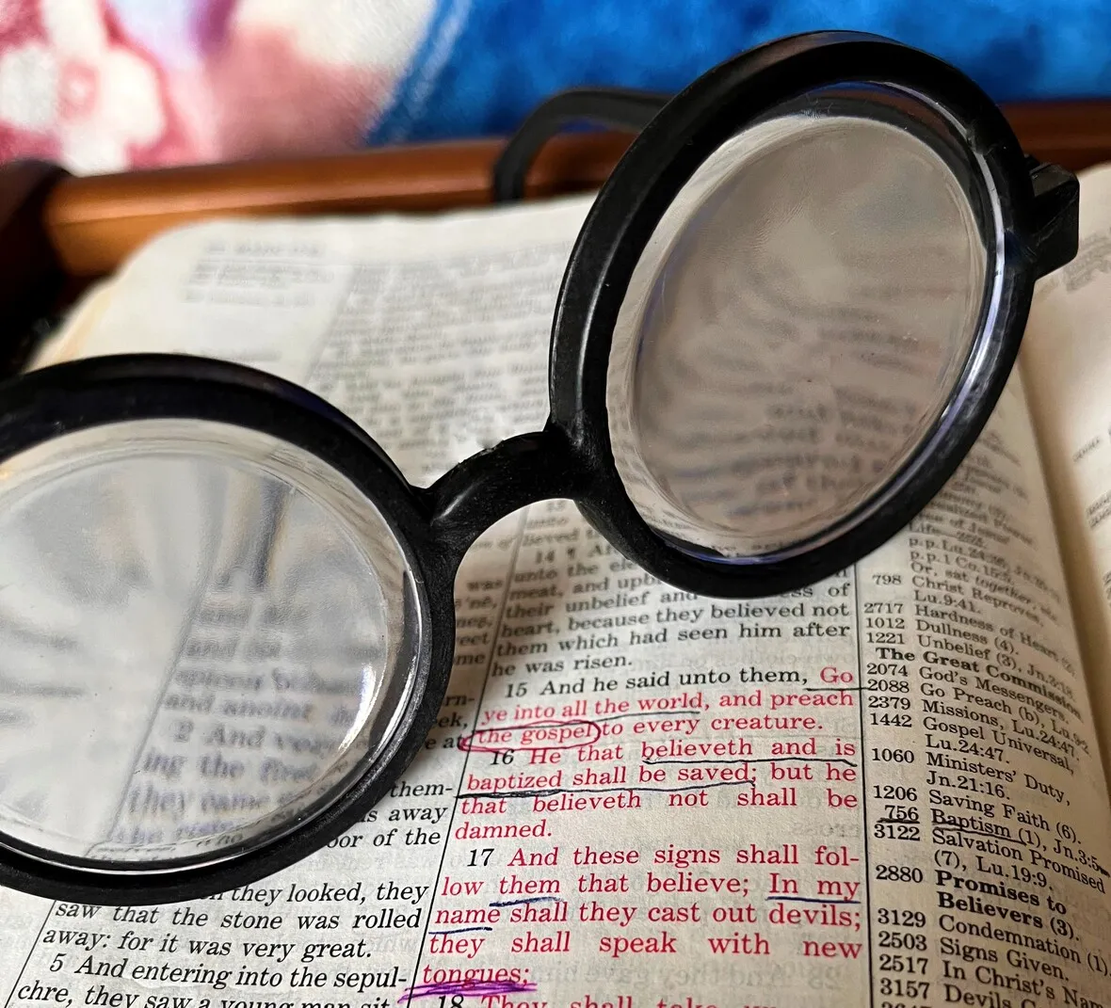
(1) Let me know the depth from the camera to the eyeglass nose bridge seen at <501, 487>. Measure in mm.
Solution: 146
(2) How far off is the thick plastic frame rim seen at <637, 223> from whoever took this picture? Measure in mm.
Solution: 138
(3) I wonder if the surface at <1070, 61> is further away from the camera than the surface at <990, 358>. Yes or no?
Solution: yes
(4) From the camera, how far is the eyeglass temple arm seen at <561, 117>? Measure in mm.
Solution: 210
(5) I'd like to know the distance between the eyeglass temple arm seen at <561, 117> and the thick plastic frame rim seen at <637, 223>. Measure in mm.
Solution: 77
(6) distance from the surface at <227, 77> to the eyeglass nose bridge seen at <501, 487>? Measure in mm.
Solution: 114
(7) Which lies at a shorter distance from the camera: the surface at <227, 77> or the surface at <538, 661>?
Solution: surface at <538, 661>
